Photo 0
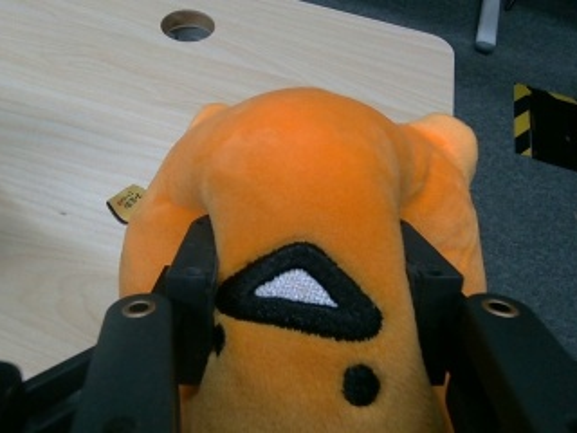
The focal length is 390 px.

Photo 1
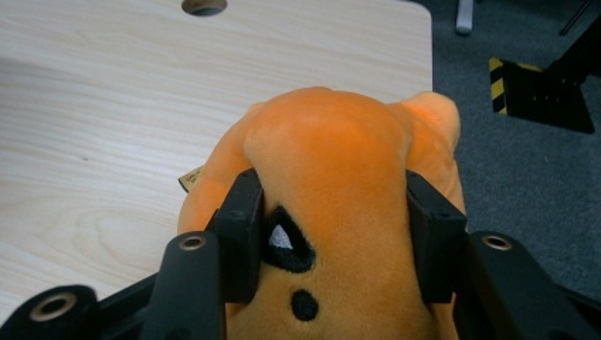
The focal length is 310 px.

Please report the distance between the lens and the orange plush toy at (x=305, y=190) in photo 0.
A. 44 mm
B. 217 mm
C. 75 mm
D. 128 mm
C
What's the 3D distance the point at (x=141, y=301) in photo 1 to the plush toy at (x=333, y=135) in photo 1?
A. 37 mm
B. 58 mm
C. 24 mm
B
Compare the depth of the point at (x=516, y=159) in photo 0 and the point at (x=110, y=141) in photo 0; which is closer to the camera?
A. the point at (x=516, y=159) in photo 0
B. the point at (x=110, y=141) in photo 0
B
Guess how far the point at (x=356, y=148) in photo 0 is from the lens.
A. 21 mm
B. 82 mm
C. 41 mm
B
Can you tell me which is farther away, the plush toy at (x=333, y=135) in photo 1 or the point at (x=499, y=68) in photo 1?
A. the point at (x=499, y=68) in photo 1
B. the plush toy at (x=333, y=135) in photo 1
A
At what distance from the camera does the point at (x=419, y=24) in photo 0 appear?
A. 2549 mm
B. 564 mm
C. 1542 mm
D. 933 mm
C
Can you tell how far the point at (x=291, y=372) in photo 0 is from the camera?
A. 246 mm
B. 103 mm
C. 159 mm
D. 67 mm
D
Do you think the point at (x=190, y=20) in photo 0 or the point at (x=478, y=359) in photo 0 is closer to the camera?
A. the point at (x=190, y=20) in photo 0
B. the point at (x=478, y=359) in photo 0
B
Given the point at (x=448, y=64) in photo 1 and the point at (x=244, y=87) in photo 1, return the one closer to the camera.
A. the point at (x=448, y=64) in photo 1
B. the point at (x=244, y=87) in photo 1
B
